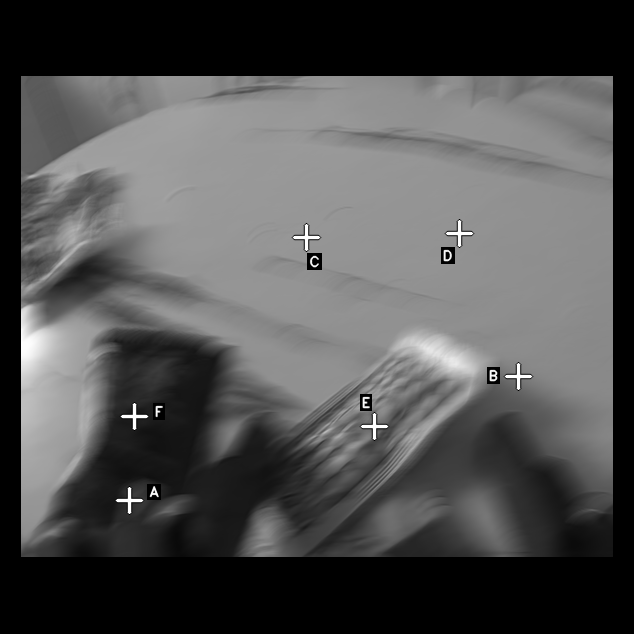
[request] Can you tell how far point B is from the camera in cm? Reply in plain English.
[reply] Point B lies at roughly 13.1 centimetres from the camera.
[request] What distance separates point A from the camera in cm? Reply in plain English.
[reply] By my estimate, point A is 11.5 centimetres from the camera.
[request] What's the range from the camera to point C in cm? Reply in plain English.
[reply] The camera sees point C at a depth of 18.8 centimetres.
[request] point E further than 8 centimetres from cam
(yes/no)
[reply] yes
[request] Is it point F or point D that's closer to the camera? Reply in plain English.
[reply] Comparing point F and point D, the smaller distance from the camera belongs to point F.
